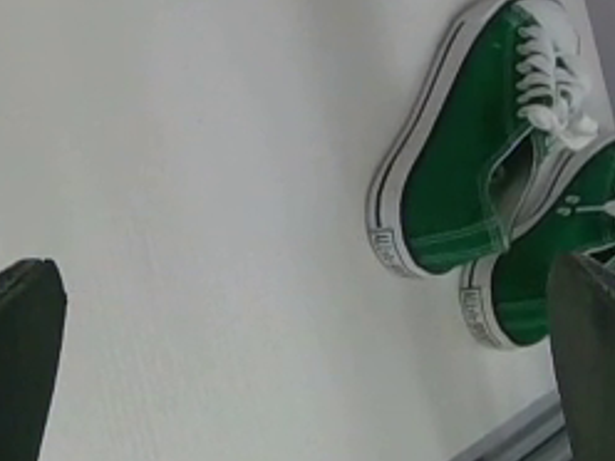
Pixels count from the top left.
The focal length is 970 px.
From the image, the width of the sneaker seen at [494, 120] is estimated at 0.09 m.
